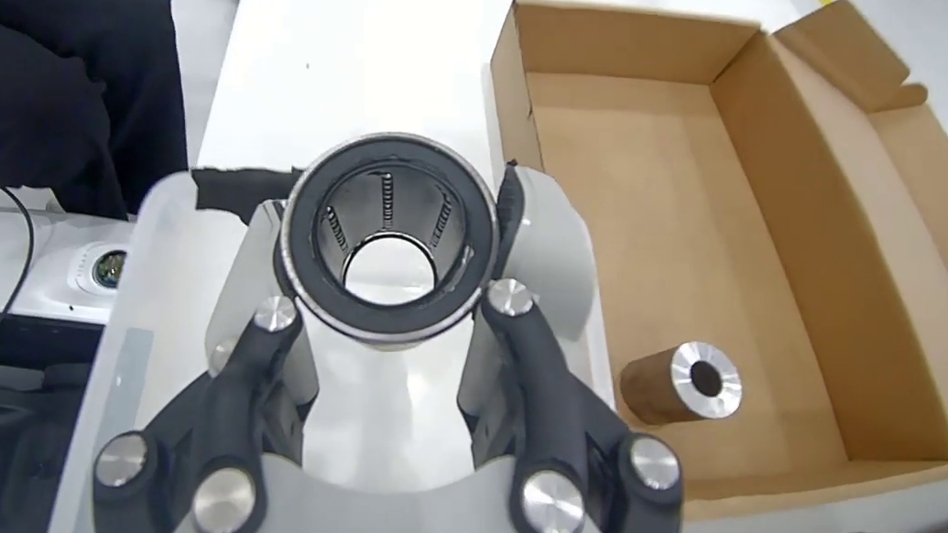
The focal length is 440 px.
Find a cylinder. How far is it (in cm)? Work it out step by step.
Location: (690, 382)
Edge pixels: (676, 346), (684, 420)
Span in the image = √((684 − 676)² + (420 − 346)²) = 74 px
True span ≈ 3.7 cm
Depth = focal length × true span / span in the image = 440 × 3.7 / 74 = 22.0 cm
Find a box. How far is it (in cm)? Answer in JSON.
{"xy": [775, 201], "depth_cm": 31.3}
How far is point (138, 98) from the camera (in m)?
0.557
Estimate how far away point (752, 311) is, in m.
0.286
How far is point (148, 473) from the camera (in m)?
0.065
